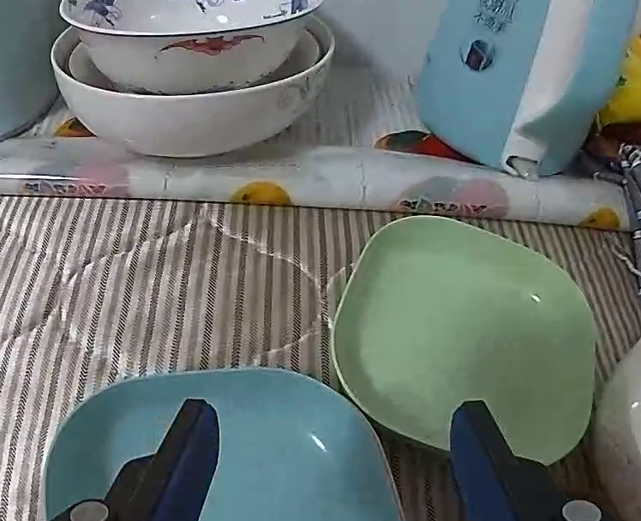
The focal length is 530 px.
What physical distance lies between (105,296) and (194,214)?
0.259ft

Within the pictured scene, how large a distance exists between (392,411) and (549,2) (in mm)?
265

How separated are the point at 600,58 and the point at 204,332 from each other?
0.27 meters

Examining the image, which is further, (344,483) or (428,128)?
(428,128)

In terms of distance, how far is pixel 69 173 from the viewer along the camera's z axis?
0.31 meters

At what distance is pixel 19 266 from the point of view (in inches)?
11.18

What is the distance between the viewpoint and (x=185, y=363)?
26.0 cm

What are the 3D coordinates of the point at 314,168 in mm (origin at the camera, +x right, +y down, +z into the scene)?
(-4, -59, 332)

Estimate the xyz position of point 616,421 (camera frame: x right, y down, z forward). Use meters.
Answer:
(0.139, 0.074, 0.211)

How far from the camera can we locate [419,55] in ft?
1.52

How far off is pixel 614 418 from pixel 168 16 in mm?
414

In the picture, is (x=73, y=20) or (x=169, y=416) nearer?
(x=169, y=416)

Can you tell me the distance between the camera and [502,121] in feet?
1.14

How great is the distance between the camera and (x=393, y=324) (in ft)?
0.96

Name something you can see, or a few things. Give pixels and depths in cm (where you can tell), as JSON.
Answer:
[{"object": "crane-patterned bowl", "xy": [194, 22]}, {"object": "fruit-patterned sheet", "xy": [172, 181], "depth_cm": 31.6}, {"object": "larger white bowl", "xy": [189, 112], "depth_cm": 27.6}]

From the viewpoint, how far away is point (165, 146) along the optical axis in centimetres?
30.1

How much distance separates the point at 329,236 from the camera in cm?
32.8

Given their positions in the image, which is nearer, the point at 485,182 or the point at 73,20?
the point at 73,20
